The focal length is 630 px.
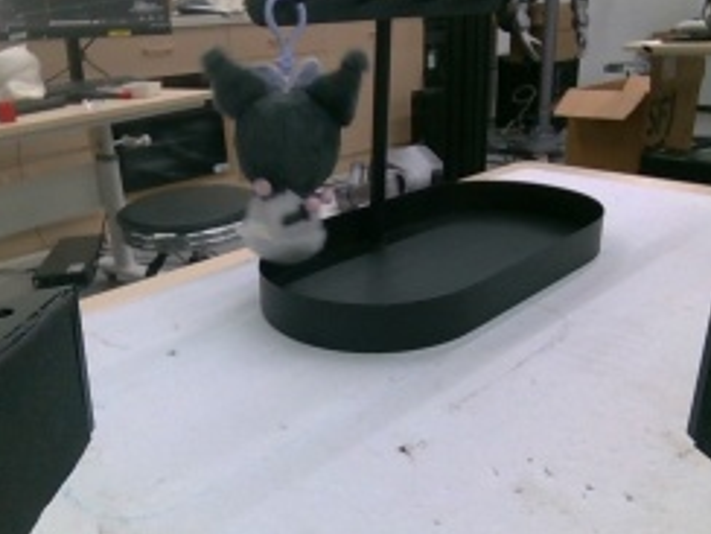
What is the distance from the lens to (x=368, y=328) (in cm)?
33.9

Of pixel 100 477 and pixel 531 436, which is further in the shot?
pixel 531 436

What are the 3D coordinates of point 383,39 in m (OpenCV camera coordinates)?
(0.018, -0.158, 0.442)

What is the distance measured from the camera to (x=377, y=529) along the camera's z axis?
224 mm

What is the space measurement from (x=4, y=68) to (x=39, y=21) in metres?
0.18

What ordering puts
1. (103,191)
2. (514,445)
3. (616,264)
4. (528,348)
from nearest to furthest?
(514,445) → (528,348) → (616,264) → (103,191)

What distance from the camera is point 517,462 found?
25.7cm

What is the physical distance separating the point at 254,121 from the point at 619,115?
2070mm

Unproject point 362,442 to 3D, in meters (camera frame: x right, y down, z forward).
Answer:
(0.003, 0.076, 0.272)

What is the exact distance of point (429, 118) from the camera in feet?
10.70

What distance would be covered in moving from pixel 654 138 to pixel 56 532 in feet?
8.39

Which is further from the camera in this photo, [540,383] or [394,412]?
[540,383]

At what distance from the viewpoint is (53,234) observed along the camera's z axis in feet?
7.39

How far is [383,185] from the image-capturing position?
48.3 centimetres

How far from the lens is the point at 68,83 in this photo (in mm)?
1824

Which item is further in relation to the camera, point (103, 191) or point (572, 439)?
point (103, 191)

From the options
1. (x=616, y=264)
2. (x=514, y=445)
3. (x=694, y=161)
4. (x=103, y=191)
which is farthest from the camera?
(x=694, y=161)

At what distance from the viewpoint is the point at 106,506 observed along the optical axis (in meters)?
0.24

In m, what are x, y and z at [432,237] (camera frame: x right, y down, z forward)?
(0.061, -0.023, 0.512)

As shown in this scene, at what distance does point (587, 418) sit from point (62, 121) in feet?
4.48

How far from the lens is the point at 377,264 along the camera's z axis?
0.46m

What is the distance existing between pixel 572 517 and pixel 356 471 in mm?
82

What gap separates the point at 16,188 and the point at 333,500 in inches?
69.71
